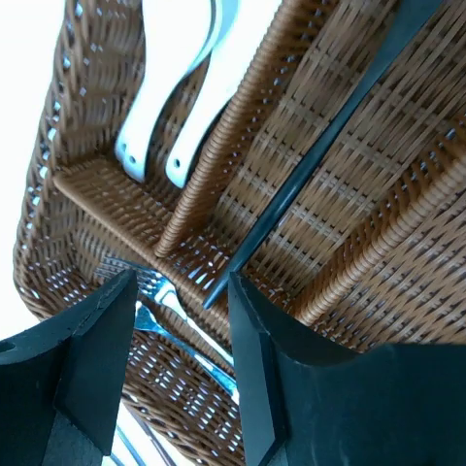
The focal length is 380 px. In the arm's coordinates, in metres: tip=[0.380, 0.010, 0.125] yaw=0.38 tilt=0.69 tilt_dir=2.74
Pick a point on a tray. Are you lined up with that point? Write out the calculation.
Tray: at (42, 223)
Spot straight below the gripper: (252, 221)
Offset right in the picture: about -0.153 m
Offset up in the picture: about -0.026 m
Picture right, in the arm's axes = (cos(yaw), sin(yaw)) = (cos(0.38), sin(0.38)) = (0.929, 0.371)
Picture up, in the arm's axes = (-sin(yaw), cos(yaw)) = (-0.371, 0.929)
Move = offset right * picture right + offset up * picture up = -0.153 * (0.929, 0.371) + (-0.026) * (-0.371, 0.929) = (-0.132, -0.081) m
Goal = tip + move = (0.380, 0.010) + (-0.132, -0.081) = (0.248, -0.071) m
Distance to move = sqrt((-0.132)^2 + (-0.081)^2) = 0.155 m
Lined up (within 0.02 m)? 0.155 >= 0.02, so no
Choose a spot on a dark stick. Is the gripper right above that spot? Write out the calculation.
Dark stick: at (333, 125)
Spot straight below the gripper: (252, 221)
Offset right in the picture: about 0.032 m
Offset up in the picture: about 0.051 m
Picture right, in the arm's axes = (cos(yaw), sin(yaw)) = (cos(0.38), sin(0.38)) = (0.929, 0.371)
Picture up, in the arm's axes = (-sin(yaw), cos(yaw)) = (-0.371, 0.929)
Move = offset right * picture right + offset up * picture up = 0.032 * (0.929, 0.371) + 0.051 * (-0.371, 0.929) = (0.011, 0.059) m
Goal = tip + move = (0.380, 0.010) + (0.011, 0.059) = (0.391, 0.069) m
Distance to move = sqrt(0.011^2 + 0.059^2) = 0.060 m
Lined up (within 0.02 m)? 0.060 >= 0.02, so no
